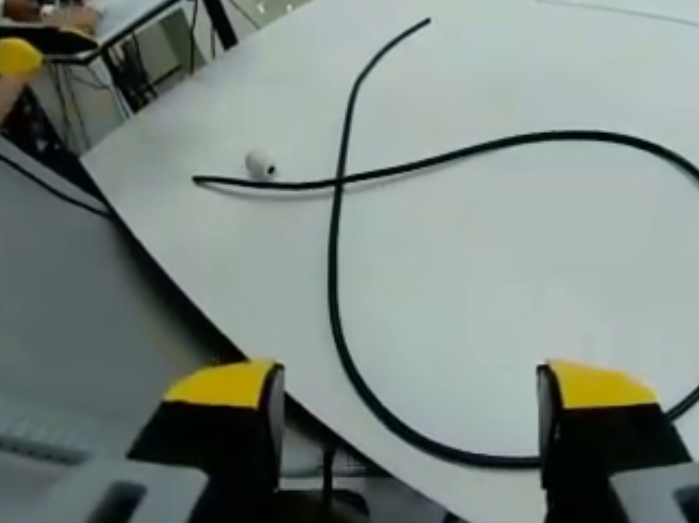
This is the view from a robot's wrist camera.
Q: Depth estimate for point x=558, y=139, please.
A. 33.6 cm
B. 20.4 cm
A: A. 33.6 cm
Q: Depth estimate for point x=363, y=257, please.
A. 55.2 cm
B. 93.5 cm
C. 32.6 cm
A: C. 32.6 cm
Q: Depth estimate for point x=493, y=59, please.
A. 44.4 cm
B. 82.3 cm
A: A. 44.4 cm
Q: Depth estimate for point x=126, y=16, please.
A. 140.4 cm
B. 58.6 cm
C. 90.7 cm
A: B. 58.6 cm
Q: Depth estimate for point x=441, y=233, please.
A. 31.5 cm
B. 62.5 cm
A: A. 31.5 cm
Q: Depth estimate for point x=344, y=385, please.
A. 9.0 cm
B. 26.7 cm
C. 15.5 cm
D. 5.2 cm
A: B. 26.7 cm
